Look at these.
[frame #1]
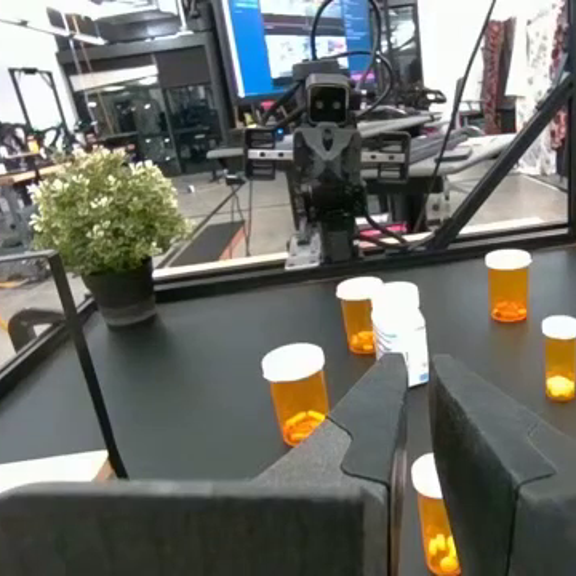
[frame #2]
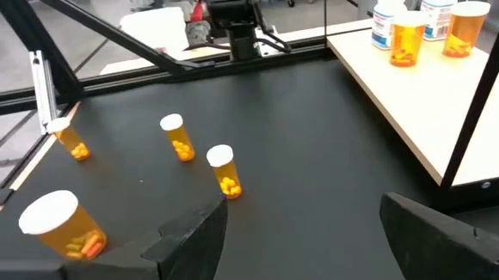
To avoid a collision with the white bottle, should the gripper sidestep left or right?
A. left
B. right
A. left
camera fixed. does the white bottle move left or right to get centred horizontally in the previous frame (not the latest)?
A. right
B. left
B. left
